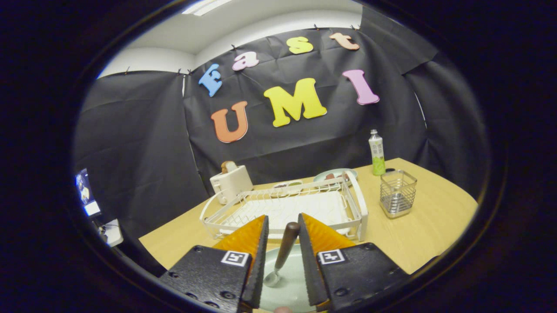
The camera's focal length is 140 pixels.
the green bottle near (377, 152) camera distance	48 centimeters
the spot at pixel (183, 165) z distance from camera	93 centimeters
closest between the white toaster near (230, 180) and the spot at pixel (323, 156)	The white toaster near (230, 180)
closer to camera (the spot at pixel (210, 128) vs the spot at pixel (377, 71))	The spot at pixel (377, 71)
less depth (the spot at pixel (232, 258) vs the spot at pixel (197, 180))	The spot at pixel (232, 258)
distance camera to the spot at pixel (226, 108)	94 centimeters
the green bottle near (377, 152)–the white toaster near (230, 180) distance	65 centimeters
